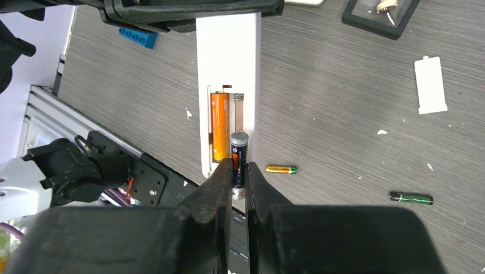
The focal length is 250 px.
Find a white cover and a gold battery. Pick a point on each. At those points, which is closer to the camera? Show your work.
White cover: at (430, 85), depth ≈ 27.8 cm
Gold battery: at (280, 169), depth ≈ 34.5 cm
Depths: 27.8 < 34.5
Closer: white cover
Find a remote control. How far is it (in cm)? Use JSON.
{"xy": [227, 57], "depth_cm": 14.3}
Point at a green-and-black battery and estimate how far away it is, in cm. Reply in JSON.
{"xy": [411, 197], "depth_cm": 28.8}
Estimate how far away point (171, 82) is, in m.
0.412
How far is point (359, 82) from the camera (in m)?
0.307
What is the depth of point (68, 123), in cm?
51.2
